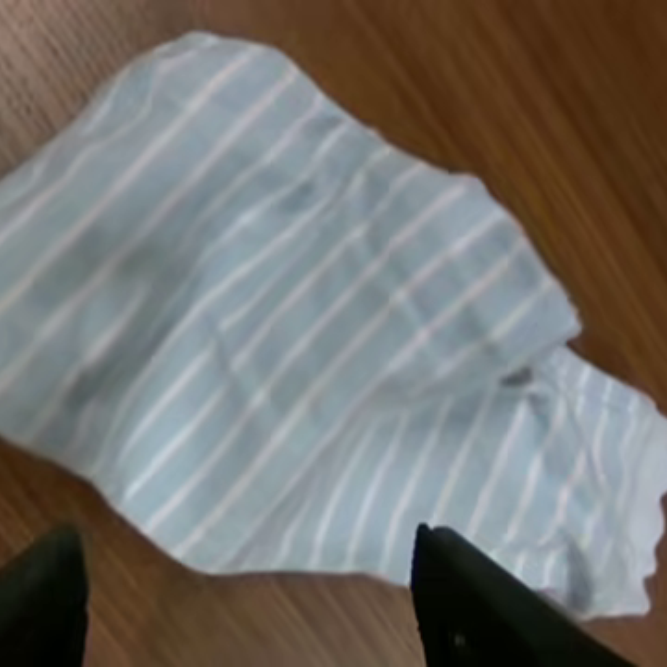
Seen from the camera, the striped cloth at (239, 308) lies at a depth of 15 cm.
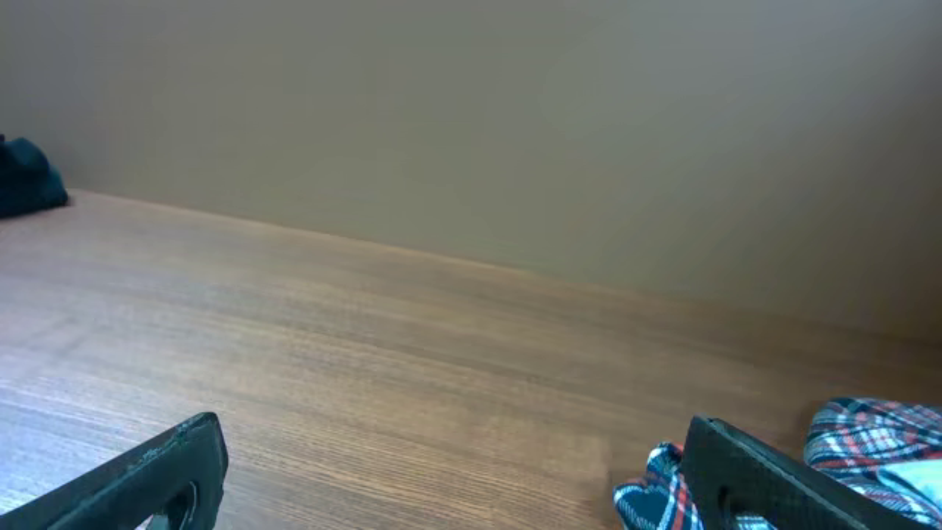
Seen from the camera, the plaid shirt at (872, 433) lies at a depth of 34 cm.
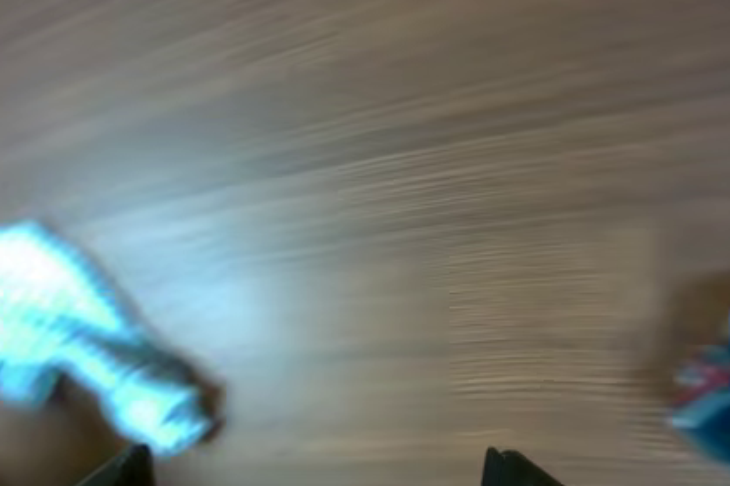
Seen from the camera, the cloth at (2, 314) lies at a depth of 36 cm.
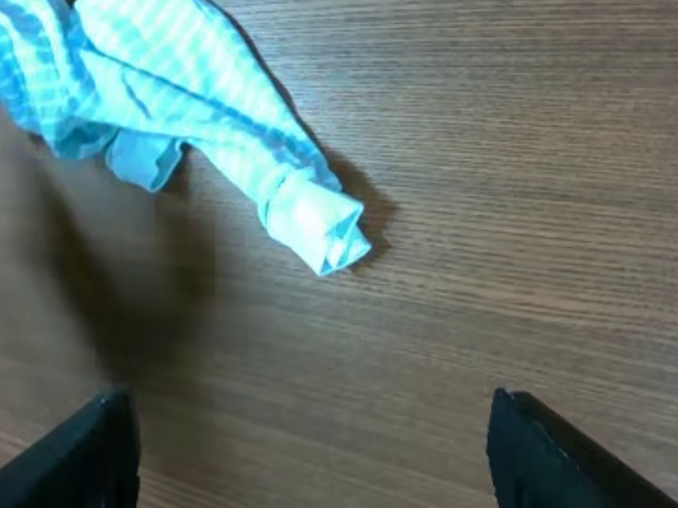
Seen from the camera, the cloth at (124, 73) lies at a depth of 32 cm.
